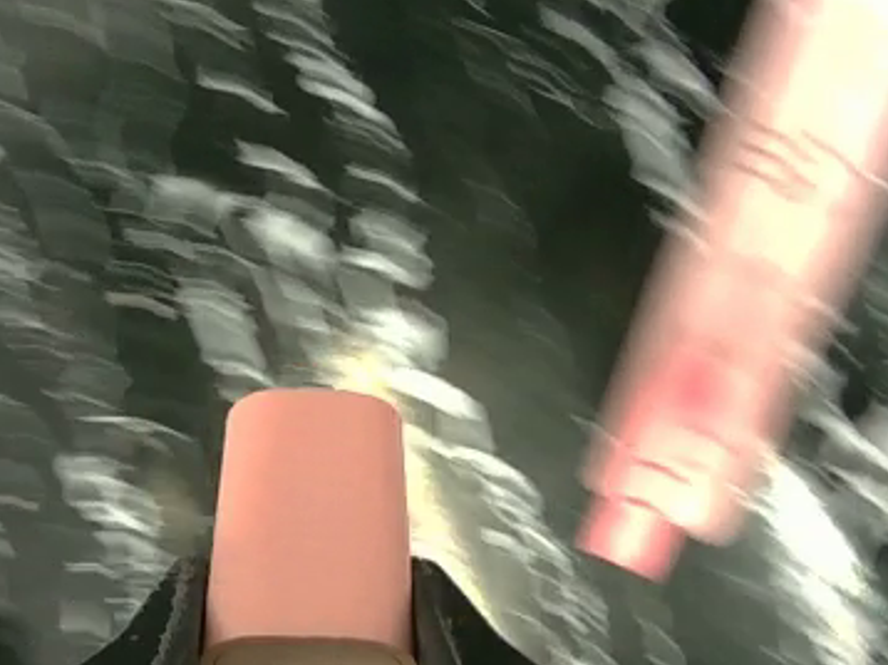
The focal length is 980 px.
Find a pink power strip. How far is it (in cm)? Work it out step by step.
Location: (787, 224)
Edge pixels: (699, 172), (873, 244)
Apparent size = √((873 − 699)² + (244 − 172)²) = 188 px
Actual size ≈ 6.4 cm
Depth = focal length × actual size / apparent size = 980 × 6.4 / 188 = 33.4 cm
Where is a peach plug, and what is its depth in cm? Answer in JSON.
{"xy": [308, 571], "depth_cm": 12.5}
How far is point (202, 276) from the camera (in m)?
0.428
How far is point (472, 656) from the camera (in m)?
0.114
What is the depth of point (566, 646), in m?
0.413
